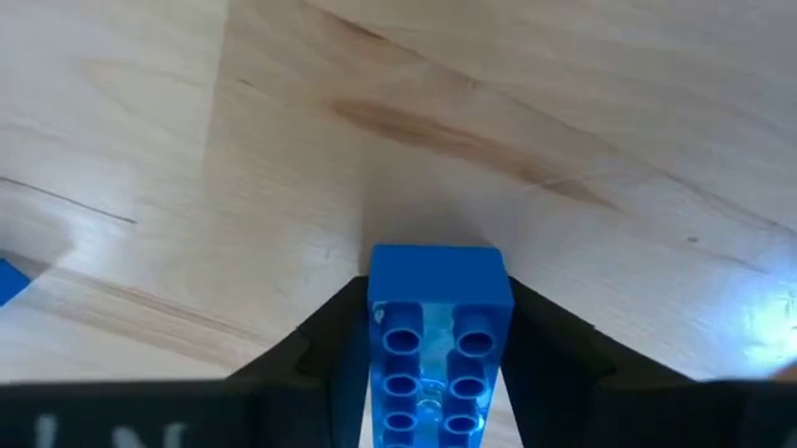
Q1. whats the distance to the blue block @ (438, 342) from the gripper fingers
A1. around 2.2 centimeters

